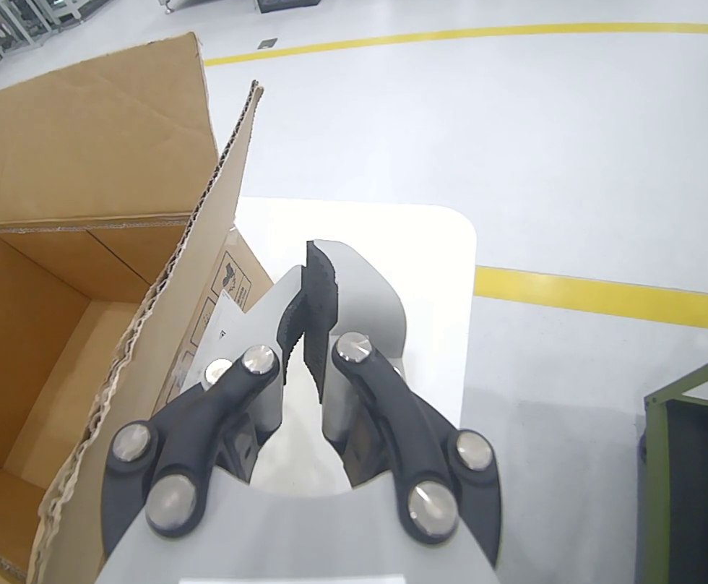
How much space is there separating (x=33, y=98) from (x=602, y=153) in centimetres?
150.2

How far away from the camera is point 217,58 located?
2054 millimetres

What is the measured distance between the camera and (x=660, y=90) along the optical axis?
4.352 feet

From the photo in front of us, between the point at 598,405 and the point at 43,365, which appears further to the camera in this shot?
the point at 598,405

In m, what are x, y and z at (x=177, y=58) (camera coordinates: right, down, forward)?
(-0.115, -0.151, 0.200)

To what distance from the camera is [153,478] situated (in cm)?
6.1

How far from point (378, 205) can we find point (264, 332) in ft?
1.198

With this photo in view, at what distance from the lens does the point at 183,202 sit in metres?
0.246

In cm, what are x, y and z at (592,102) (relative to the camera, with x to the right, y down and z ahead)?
(90.9, -71.8, 133.9)

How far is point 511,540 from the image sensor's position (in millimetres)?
749

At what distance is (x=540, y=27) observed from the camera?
1.653m

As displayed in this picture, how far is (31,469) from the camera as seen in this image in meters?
0.331

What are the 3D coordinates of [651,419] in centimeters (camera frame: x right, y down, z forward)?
(58.6, 25.4, 73.3)

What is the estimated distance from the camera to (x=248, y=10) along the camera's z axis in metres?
2.399

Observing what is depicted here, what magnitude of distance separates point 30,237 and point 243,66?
2.104 meters

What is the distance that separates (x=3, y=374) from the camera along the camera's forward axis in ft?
1.094

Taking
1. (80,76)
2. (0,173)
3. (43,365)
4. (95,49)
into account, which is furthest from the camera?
(95,49)

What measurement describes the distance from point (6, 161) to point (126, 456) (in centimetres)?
38.1

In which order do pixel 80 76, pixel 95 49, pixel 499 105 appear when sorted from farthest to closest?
pixel 95 49 > pixel 499 105 > pixel 80 76

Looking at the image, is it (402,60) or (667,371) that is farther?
(402,60)

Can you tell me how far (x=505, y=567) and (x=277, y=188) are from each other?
131.0cm

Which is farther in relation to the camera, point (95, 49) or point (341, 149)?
point (95, 49)

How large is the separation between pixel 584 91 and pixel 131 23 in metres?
3.791
